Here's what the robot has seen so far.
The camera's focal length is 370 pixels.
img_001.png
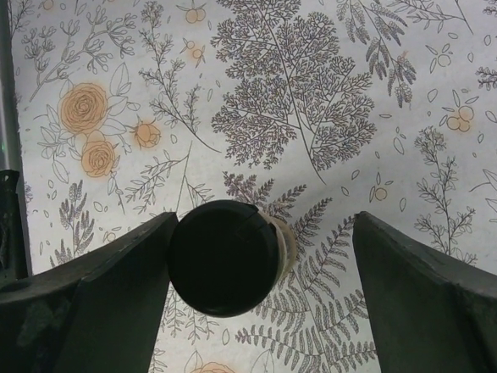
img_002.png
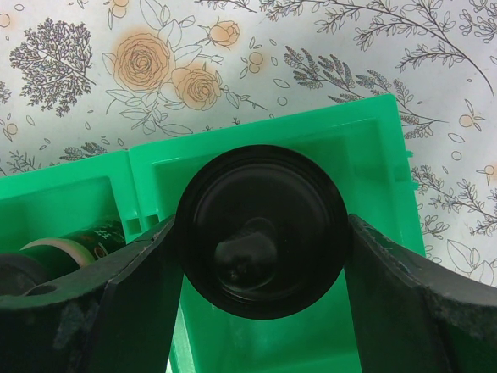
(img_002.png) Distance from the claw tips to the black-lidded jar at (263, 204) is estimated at three centimetres.
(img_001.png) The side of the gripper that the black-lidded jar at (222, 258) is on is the left.
